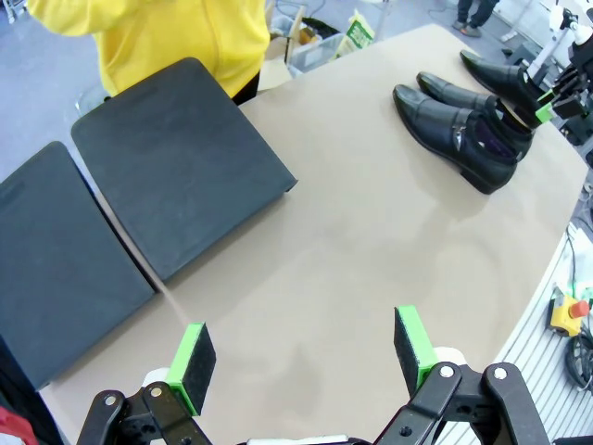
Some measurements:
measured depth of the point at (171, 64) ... 43.5 centimeters
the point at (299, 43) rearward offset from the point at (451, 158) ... 117.7 centimeters
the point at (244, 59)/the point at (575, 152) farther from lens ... The point at (575, 152)
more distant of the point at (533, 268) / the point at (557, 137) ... The point at (557, 137)
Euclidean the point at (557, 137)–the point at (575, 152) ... 7.7 centimeters
